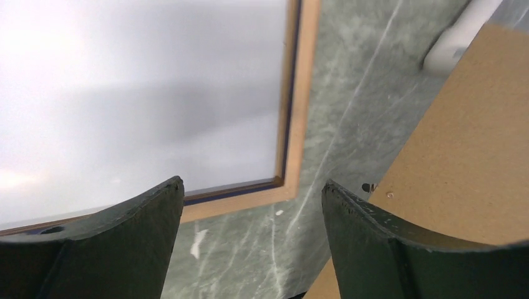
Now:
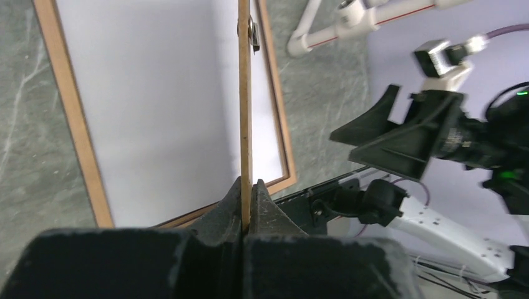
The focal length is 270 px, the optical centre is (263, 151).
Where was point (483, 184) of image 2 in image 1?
out of view
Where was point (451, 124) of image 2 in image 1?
out of view
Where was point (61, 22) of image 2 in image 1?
out of view
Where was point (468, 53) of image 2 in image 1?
out of view
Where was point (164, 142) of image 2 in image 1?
hidden
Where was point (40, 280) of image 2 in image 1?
on the gripper
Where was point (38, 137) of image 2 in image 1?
out of view
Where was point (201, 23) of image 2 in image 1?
[276, 16]
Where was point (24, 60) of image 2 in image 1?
out of view
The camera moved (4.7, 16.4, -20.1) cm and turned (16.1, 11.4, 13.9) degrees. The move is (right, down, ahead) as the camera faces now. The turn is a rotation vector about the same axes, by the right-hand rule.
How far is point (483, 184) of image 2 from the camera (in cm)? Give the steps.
Same point in image 1: out of view, so can't triangulate
Depth by eye ~ 35.7 cm
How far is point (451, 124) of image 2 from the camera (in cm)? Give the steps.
Same point in image 1: out of view, so can't triangulate
Depth by eye ~ 27.8 cm
